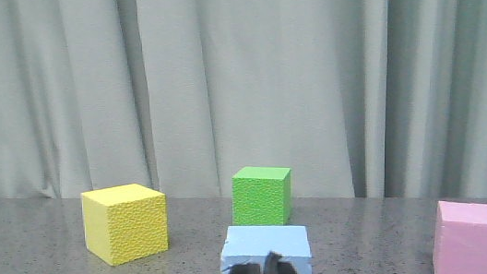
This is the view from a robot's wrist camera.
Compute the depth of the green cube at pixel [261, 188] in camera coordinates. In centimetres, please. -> About 51.3 centimetres.
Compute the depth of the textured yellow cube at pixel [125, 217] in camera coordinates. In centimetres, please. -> About 42.5 centimetres.
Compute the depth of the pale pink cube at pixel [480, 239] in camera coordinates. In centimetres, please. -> About 35.8 centimetres.
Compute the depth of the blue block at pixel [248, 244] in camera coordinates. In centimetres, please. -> About 31.6 centimetres.
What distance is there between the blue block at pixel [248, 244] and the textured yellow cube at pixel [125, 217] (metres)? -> Just about 0.161 metres.
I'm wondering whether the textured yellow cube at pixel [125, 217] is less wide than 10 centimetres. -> Yes.
